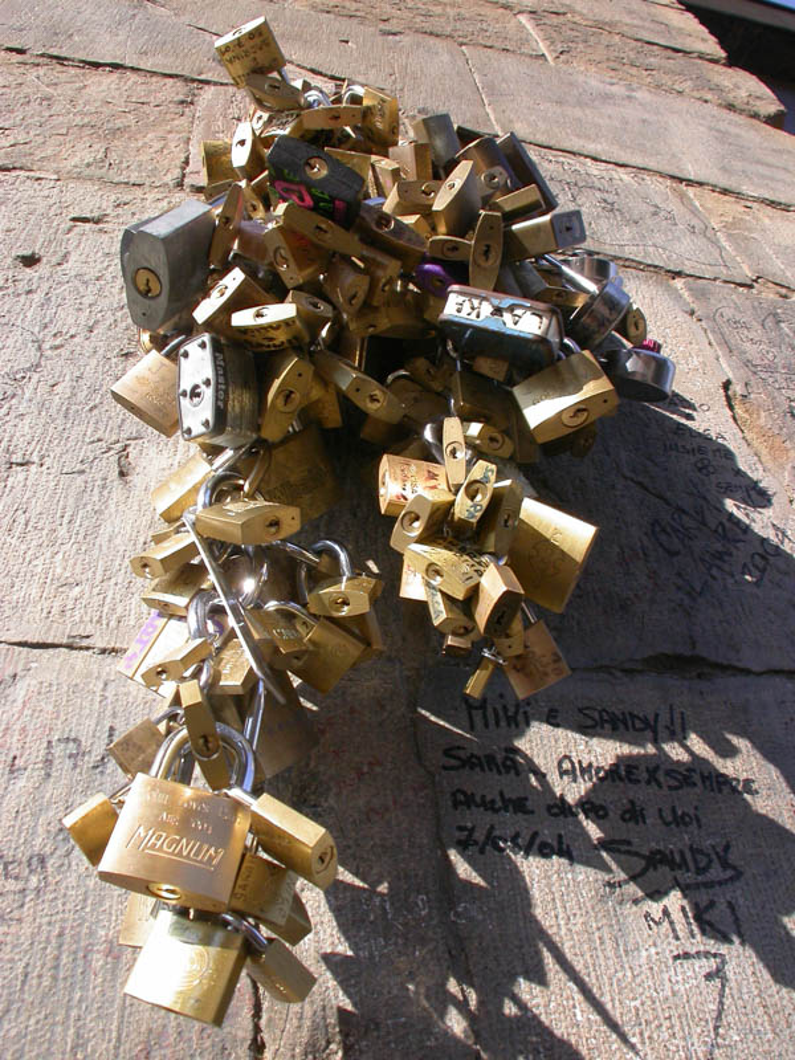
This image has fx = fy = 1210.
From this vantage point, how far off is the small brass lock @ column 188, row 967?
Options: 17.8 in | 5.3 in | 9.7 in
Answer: 17.8 in
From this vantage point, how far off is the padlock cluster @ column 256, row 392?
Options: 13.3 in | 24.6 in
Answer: 24.6 in
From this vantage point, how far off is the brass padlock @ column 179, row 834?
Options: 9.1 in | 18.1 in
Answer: 18.1 in
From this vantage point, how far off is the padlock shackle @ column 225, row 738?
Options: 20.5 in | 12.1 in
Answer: 20.5 in
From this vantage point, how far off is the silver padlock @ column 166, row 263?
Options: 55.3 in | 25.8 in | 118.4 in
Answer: 25.8 in
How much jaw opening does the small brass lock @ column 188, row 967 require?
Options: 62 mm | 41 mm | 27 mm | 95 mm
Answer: 41 mm
